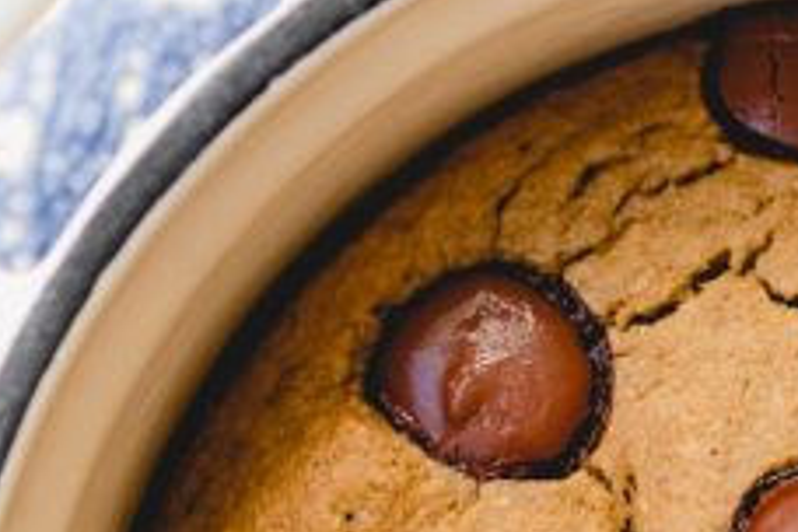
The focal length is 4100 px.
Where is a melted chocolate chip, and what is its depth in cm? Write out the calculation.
Pixel: (495, 372)
Edge pixels: (379, 348), (607, 397)
Span in the image = sqrt((607 - 379)**2 + (397 - 348)**2) = 233 px
Real span ~ 1.3 cm
Depth = focal length * real span / span in the image = 4100 * 1.3 / 233 = 22.9 cm
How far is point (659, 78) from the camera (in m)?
0.233
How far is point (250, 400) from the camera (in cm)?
23.3
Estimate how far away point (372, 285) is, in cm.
23.2
